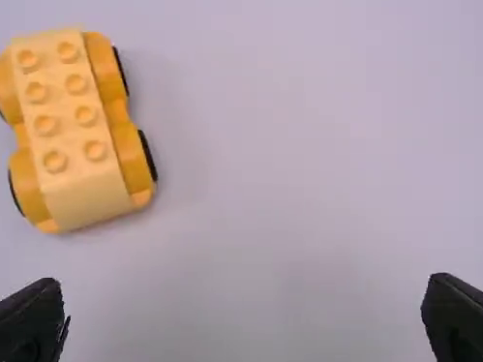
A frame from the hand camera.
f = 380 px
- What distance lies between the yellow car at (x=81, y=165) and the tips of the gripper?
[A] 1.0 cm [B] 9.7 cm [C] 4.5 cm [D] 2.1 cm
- [B]
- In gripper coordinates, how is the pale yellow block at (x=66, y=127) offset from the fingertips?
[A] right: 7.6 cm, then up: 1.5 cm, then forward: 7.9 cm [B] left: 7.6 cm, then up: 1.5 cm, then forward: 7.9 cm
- [B]
